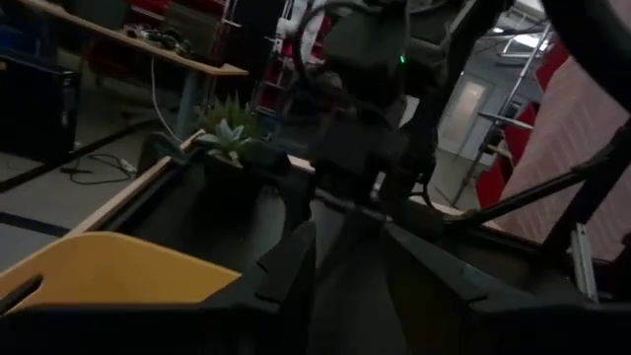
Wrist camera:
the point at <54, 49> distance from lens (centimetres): 249.9
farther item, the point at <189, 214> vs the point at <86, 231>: point at <189, 214>
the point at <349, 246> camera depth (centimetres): 27.1
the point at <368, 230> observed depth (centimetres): 27.4
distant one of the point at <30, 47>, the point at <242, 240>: point at <30, 47>
